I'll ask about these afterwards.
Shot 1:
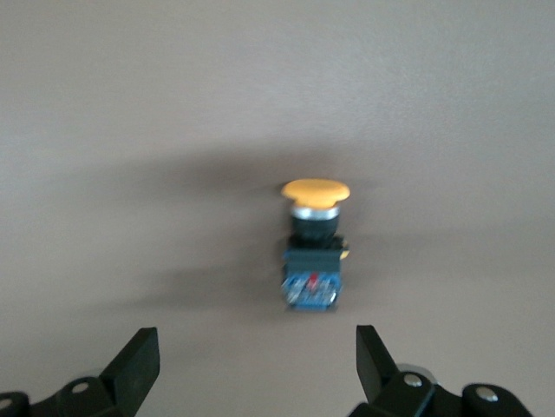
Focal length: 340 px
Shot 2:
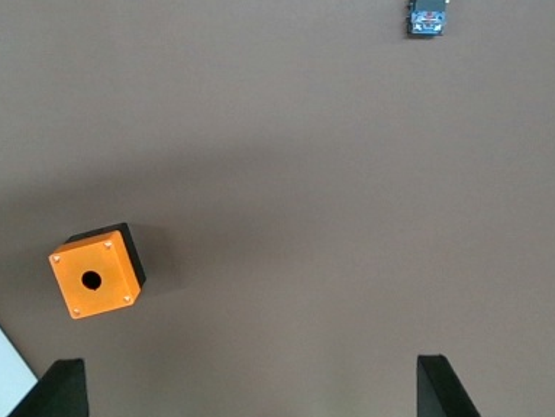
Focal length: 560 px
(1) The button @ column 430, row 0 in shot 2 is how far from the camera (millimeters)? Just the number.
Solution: 565
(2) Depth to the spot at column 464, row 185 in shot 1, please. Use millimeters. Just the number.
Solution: 223
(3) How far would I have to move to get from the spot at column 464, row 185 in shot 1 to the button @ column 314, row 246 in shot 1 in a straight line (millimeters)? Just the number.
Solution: 110
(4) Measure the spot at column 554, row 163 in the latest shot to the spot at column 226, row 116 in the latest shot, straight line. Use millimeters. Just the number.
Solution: 381
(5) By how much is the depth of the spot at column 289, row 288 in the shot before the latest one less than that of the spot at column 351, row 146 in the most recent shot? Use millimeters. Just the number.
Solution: 421
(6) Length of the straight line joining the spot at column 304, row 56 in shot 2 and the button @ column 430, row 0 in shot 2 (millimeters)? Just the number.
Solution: 145
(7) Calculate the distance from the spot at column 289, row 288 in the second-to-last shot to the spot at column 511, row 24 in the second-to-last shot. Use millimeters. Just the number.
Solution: 211
